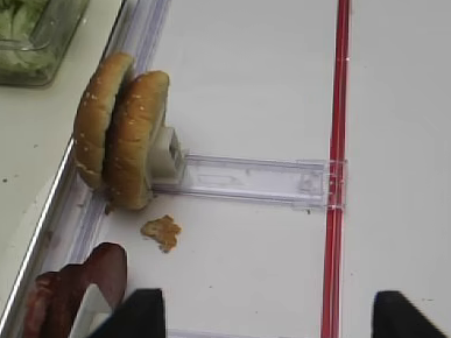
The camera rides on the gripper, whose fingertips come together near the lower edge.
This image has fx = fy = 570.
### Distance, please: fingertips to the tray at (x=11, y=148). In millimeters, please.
approx 345 millimeters

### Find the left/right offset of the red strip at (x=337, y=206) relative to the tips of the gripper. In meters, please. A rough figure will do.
Roughly 0.05 meters to the right.

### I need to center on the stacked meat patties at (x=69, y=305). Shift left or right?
Left for the stacked meat patties at (x=69, y=305).

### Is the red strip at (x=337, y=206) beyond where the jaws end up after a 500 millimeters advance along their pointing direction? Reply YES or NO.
NO

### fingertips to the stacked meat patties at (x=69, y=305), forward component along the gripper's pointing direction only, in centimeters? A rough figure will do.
Something like 14 centimeters.

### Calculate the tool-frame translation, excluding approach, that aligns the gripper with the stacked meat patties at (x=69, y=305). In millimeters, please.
Go 97 millimeters to the left and 86 millimeters down.

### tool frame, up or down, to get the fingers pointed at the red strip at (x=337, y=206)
To aim directly at the red strip at (x=337, y=206), the end effector must shift, in its own frame, down.

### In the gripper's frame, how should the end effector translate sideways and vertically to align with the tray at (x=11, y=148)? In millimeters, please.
The sideways and vertical offset from the gripper's axis to the tray at (x=11, y=148) is 182 millimeters to the left and 57 millimeters down.

